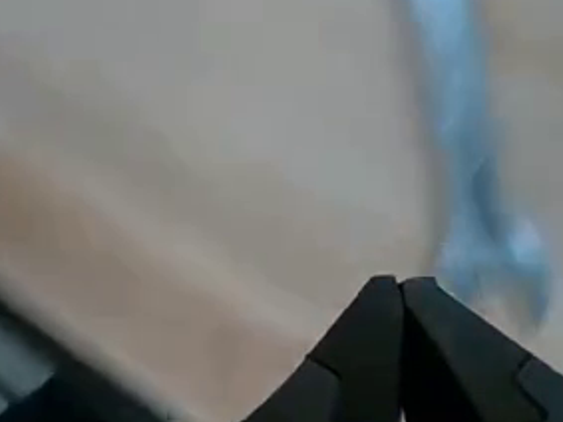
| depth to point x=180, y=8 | 146 millimetres |
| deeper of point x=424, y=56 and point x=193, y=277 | point x=193, y=277 |
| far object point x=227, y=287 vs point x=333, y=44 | point x=227, y=287 |
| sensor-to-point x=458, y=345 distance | 76 millimetres |
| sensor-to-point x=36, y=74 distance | 178 millimetres |
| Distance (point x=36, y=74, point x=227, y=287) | 77 millimetres |
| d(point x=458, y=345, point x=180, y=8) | 103 millimetres |
